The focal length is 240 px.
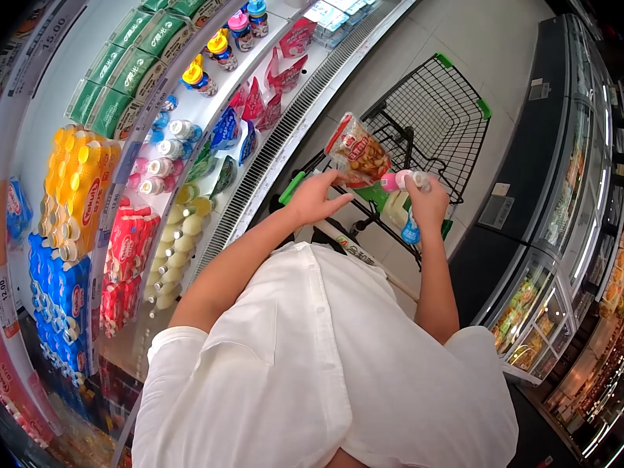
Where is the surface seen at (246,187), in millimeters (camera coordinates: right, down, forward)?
(-285, -205, 1017)

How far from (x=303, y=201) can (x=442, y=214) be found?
0.996 ft

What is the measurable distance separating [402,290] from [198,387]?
0.586 m

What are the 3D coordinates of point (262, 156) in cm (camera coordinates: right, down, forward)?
(-21.0, -33.4, 98.5)

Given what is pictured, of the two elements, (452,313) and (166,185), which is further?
(166,185)

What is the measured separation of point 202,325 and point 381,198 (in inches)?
27.54

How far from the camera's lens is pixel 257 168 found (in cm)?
100.2

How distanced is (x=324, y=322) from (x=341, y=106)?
1.631 m

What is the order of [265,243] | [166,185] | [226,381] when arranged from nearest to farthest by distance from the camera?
[226,381] < [265,243] < [166,185]

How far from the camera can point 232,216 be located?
3.420 ft

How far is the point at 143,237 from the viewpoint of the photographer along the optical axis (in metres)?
0.589

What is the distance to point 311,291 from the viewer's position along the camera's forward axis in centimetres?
32.4

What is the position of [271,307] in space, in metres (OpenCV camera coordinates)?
(-0.055, 0.098, 0.312)

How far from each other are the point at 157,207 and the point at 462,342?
2.756 feet

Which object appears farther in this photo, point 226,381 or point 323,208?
point 323,208

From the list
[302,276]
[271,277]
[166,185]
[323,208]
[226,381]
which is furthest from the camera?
[166,185]

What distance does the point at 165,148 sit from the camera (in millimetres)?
483

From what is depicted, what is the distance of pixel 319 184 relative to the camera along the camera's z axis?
0.514m

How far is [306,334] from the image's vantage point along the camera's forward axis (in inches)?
10.61

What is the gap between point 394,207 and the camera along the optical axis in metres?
0.740

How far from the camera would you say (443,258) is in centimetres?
45.1

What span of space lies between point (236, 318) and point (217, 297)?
0.263ft
